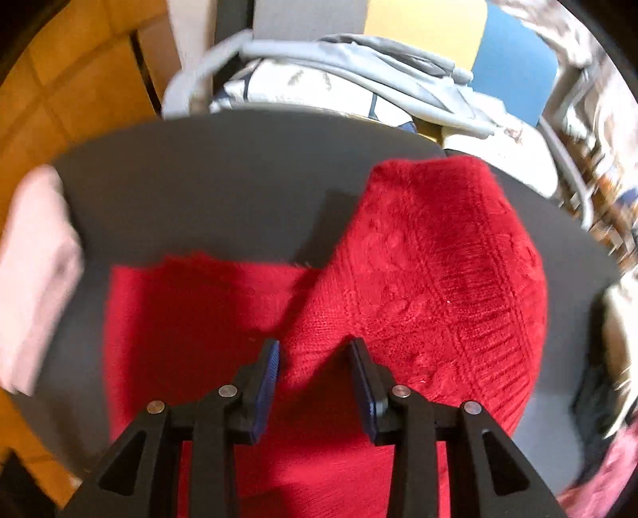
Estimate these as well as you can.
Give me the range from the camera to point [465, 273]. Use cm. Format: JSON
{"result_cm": 12.3}
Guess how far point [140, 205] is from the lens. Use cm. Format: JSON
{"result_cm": 22.4}
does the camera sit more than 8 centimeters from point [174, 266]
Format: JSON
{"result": true}
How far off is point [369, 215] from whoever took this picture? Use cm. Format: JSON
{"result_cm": 14.5}
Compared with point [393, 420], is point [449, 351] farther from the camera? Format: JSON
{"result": true}
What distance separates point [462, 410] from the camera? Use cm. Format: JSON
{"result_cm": 6.2}
